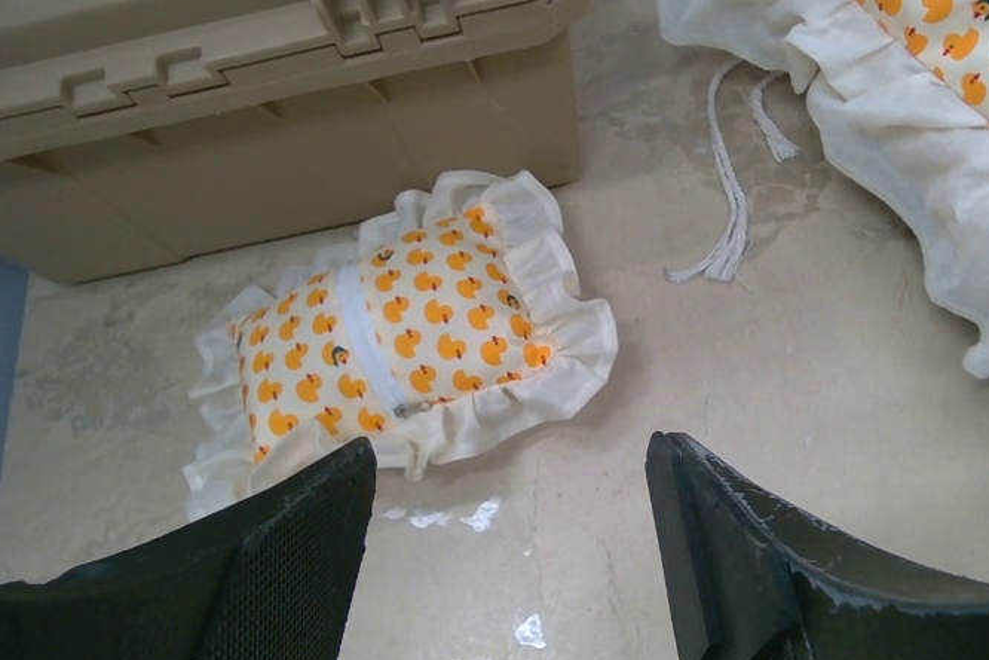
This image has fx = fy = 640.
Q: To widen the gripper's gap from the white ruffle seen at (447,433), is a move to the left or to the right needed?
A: Right.
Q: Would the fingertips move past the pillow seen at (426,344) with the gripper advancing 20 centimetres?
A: Yes.
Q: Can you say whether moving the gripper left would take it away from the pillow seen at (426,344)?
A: No.
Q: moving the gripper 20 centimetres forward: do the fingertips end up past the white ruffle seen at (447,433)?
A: Yes.
